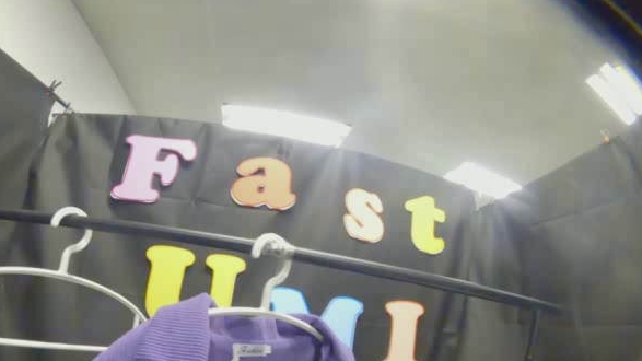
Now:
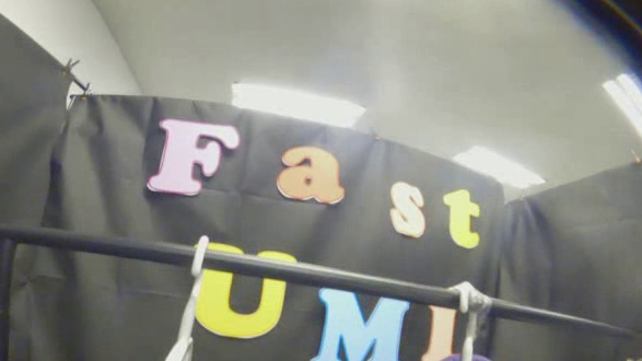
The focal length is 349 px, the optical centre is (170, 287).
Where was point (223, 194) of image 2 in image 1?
[179, 201]
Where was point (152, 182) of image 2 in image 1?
[115, 191]
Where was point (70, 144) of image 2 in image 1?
[47, 157]
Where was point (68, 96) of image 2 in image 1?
[50, 115]
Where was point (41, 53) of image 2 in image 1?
[25, 75]
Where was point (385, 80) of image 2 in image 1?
[362, 96]
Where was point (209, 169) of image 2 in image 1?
[167, 178]
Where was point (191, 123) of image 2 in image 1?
[154, 137]
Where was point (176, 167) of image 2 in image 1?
[137, 178]
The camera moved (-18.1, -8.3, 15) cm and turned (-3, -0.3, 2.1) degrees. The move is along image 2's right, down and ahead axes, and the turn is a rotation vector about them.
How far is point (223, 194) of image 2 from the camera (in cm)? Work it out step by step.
In image 1: (179, 201)
Lens distortion: too large to triangulate
Depth ~ 123.0 cm
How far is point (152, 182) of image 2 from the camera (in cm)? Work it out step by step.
In image 1: (115, 191)
Lens distortion: too large to triangulate
Depth ~ 124.0 cm
